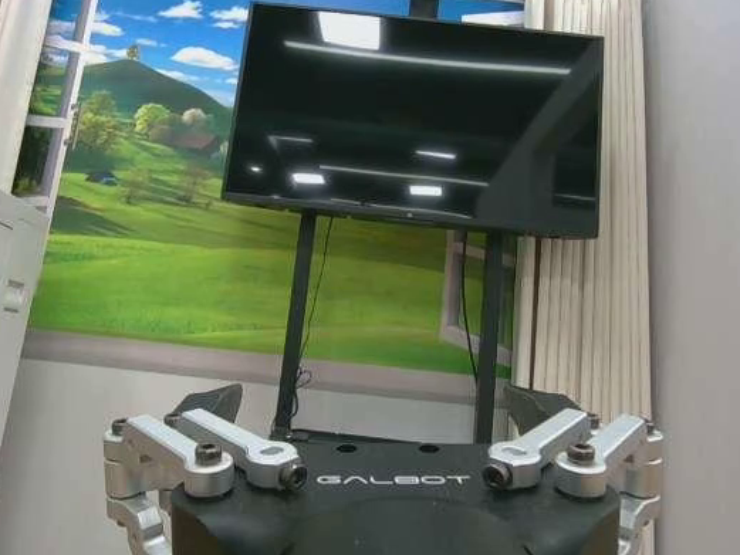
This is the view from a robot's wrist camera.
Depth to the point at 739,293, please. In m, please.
Roughly 1.287 meters.

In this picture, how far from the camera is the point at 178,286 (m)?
Maybe 1.578 meters.

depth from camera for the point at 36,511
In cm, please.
Depth: 145.6 centimeters.

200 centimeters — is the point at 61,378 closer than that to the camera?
Yes

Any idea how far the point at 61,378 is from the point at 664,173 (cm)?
About 179.8 centimeters, straight-line.

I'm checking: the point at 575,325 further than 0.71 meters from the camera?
Yes

